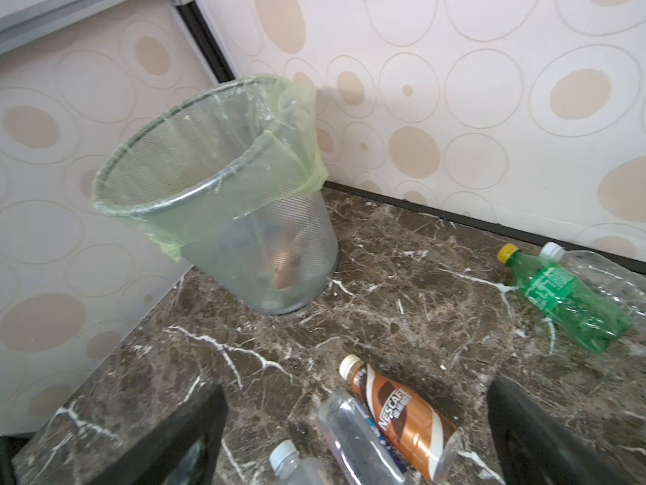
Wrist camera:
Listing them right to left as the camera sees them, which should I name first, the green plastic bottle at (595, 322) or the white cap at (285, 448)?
the green plastic bottle

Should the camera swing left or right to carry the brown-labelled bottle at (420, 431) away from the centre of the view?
left

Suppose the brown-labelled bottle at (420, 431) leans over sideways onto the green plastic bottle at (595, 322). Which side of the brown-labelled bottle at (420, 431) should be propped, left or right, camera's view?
right

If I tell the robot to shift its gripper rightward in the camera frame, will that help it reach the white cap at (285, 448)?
no

